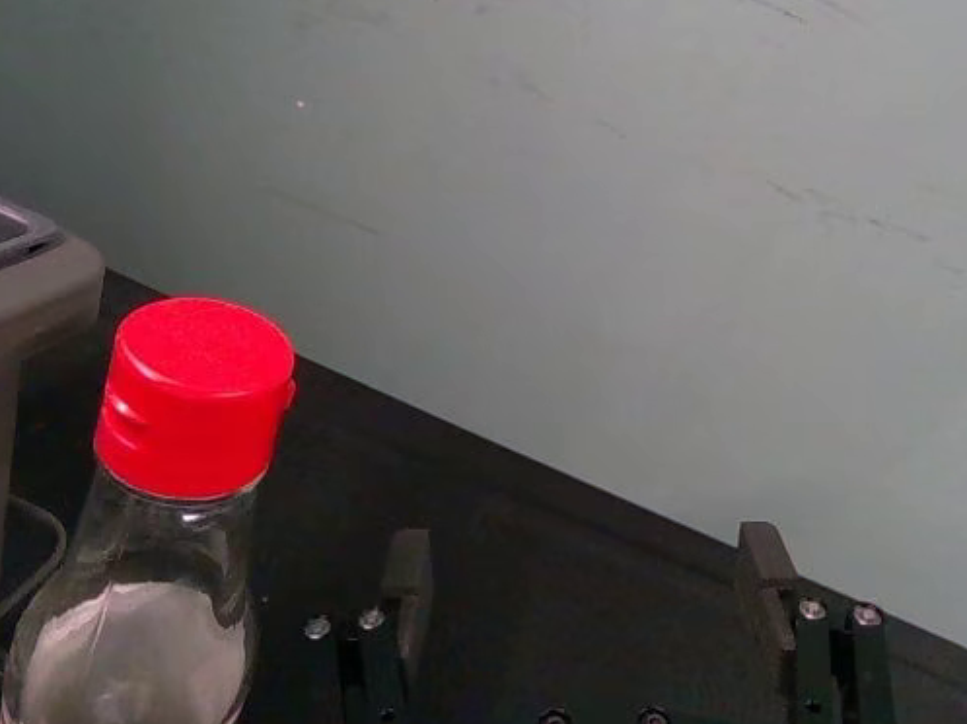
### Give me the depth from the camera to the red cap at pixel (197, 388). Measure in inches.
~4.7 in

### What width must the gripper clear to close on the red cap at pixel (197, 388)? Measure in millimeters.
~27 mm

